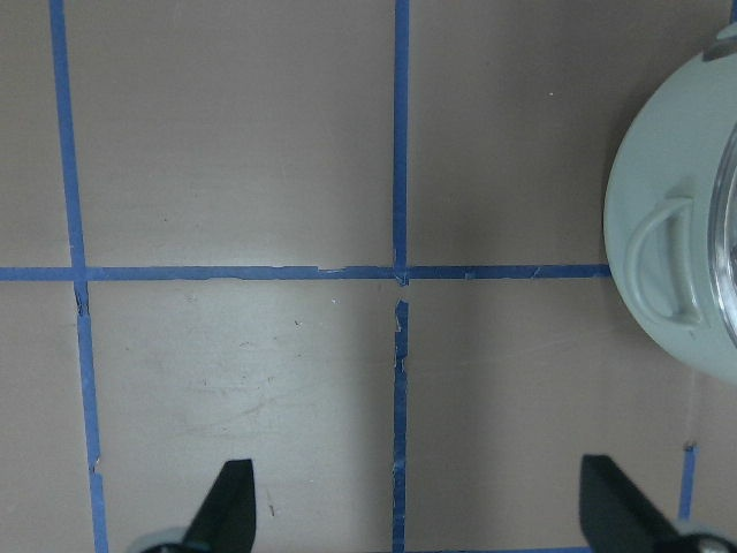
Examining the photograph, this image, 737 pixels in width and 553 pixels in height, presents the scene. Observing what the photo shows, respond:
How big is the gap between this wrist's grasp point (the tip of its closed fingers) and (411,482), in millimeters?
292

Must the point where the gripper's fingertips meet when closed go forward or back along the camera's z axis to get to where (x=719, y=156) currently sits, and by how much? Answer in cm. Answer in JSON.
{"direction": "forward", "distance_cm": 11.2}

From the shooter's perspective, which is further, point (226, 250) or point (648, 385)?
point (648, 385)

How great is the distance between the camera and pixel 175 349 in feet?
1.33

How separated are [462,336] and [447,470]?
11.2 cm

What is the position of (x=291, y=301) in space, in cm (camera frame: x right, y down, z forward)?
(-6.2, 1.9, 40.4)

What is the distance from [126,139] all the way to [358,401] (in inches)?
10.20

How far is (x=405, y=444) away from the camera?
1.397 feet

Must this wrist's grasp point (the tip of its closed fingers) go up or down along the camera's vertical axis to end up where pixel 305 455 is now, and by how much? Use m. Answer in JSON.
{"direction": "down", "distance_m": 0.085}

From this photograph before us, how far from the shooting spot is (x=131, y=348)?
404 mm

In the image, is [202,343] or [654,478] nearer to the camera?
[202,343]

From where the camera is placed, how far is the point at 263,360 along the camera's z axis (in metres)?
0.41

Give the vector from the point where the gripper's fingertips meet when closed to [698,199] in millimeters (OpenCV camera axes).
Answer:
(159, -98, 119)

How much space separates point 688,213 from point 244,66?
0.30m

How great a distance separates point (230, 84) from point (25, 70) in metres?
0.14

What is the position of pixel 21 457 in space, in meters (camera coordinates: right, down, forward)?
(-0.276, 0.143, 0.415)

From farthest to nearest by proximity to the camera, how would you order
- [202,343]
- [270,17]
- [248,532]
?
[202,343] → [270,17] → [248,532]

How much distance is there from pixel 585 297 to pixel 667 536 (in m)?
0.32

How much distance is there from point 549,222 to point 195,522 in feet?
1.14

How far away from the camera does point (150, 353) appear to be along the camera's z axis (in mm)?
405

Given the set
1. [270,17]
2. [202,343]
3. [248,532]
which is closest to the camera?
[248,532]

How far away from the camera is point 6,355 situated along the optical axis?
1.316ft

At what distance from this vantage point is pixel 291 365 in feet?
1.35

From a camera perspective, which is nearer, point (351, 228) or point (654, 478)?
point (351, 228)

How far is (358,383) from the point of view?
0.42 m

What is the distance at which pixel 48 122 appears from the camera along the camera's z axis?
376 mm

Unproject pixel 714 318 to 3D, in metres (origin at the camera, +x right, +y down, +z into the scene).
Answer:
(0.180, 0.023, 0.281)
